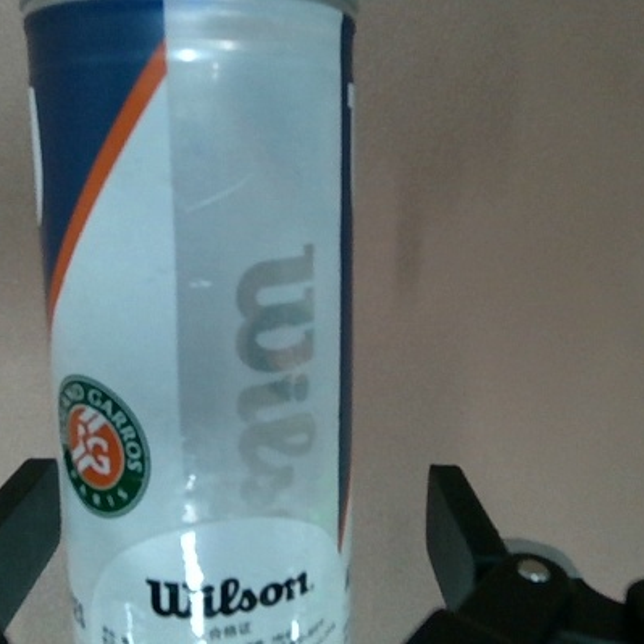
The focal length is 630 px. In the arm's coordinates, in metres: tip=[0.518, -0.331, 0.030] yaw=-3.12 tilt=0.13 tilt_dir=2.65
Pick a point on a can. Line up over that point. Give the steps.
Can: at (192, 305)
Going straight down, the gripper lands at: (245, 499)
Error right in the picture ≈ -0.010 m
Error up in the picture ≈ 0.060 m
Picture right, in the arm's axes = (cos(yaw), sin(yaw)) = (cos(-3.12), sin(-3.12)) = (-1.000, -0.022)
Picture up, in the arm's axes = (-sin(yaw), cos(yaw)) = (0.022, -1.000)
Move = error right × picture right + error up × picture up = -0.010 × (-1.000, -0.022) + 0.060 × (0.022, -1.000) = (0.011, -0.060) m
Target = tip + move = (0.518, -0.331) + (0.011, -0.060) = (0.529, -0.391) m
Distance to move = √(0.011² + (-0.060)²) = 0.061 m
Lined up already (within 0.02 m)? 0.061 ≥ 0.02, so no
